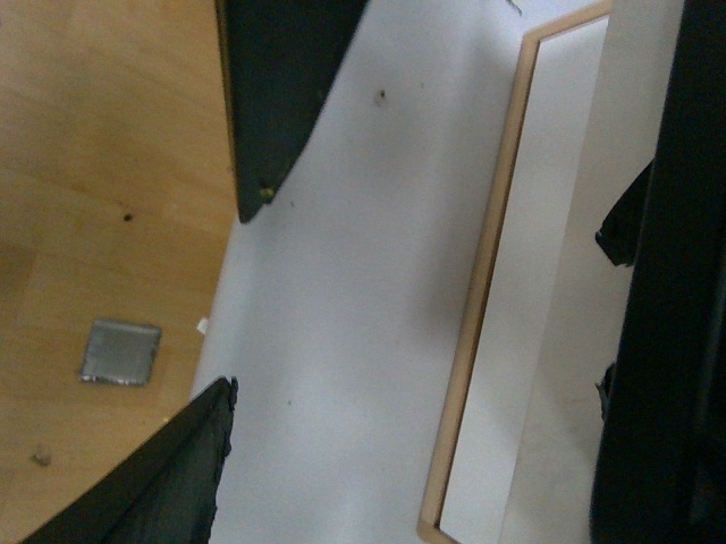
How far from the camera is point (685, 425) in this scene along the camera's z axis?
0.07 m

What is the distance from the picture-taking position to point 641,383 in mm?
75

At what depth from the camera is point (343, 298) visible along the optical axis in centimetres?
25.1

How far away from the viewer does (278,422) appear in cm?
23.2

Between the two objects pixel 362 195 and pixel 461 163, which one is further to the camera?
pixel 461 163

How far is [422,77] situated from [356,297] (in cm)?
14.1

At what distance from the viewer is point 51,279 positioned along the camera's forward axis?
0.78 meters

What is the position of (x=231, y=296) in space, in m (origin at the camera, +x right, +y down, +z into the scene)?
(-0.062, 0.009, 0.212)

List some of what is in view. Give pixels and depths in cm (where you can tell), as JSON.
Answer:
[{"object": "white panel", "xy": [546, 228]}, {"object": "wooden floor", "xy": [102, 170]}, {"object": "white table", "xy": [342, 283], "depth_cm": 24.9}]

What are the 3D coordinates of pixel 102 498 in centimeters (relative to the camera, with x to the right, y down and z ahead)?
(-3.9, 3.3, 6.7)

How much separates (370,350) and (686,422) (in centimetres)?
19.7

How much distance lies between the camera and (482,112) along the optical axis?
1.008 ft

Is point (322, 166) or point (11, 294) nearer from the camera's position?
point (322, 166)

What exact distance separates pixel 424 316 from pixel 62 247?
2.496 ft

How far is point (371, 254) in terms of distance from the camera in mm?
260

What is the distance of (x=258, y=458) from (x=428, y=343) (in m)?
0.12

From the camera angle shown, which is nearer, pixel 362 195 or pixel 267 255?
pixel 267 255

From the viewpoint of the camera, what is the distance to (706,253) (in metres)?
0.07
